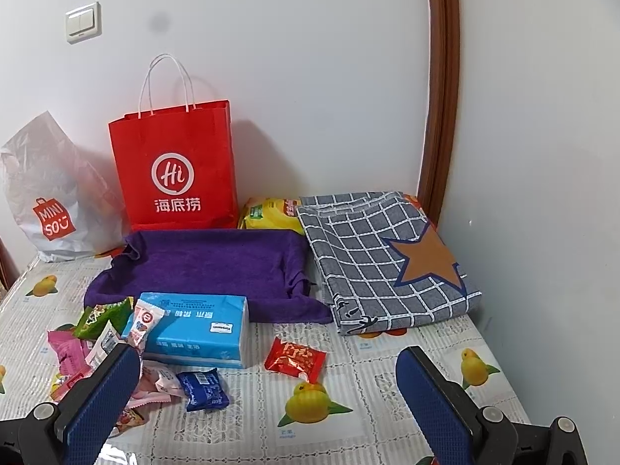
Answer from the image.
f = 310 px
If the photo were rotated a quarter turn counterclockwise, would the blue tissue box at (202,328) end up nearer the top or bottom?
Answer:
bottom
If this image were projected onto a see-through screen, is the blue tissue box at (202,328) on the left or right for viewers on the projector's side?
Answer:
left
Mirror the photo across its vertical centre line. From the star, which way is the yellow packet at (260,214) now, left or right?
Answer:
right
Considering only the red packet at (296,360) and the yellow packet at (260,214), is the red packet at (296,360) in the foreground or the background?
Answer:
the foreground
